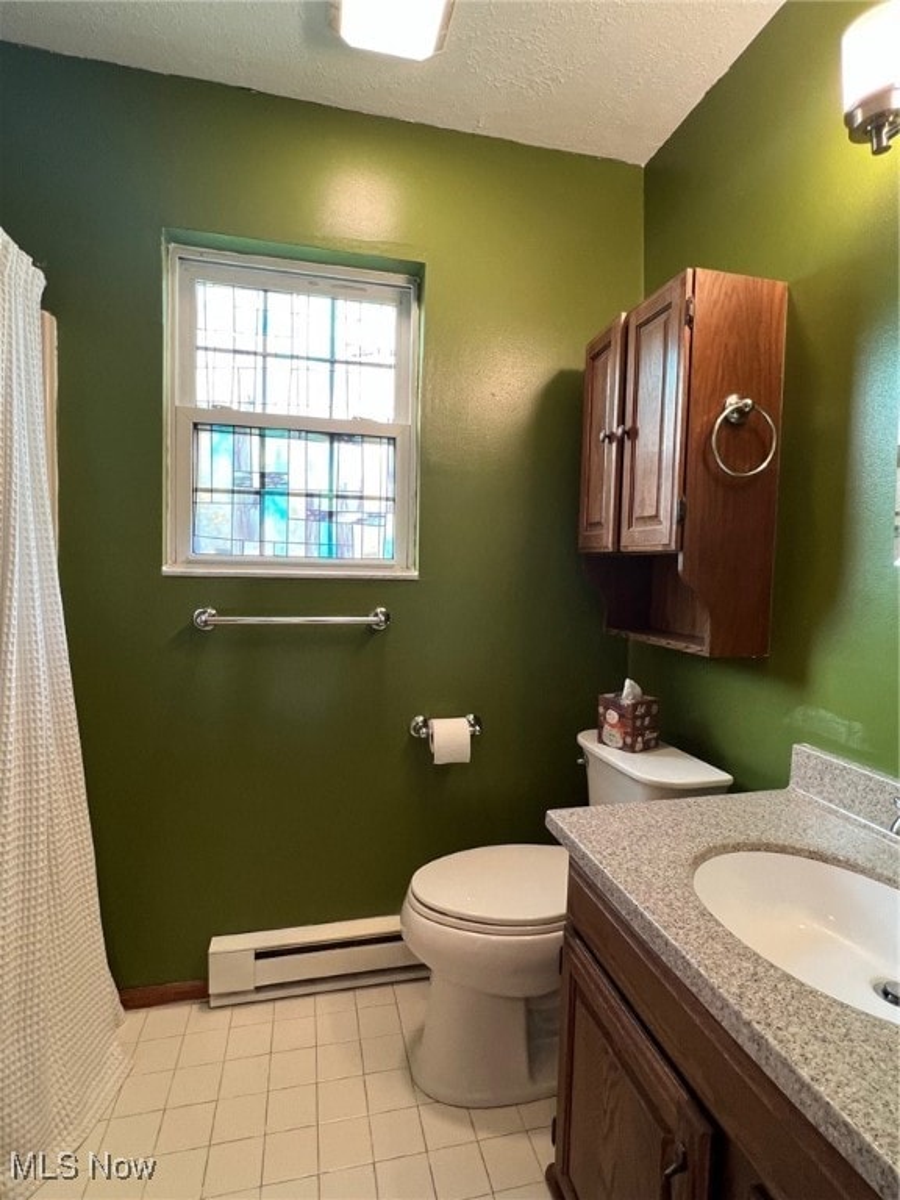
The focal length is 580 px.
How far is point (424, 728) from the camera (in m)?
1.717
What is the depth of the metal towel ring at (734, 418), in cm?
123.5
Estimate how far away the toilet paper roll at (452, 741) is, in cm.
166.6
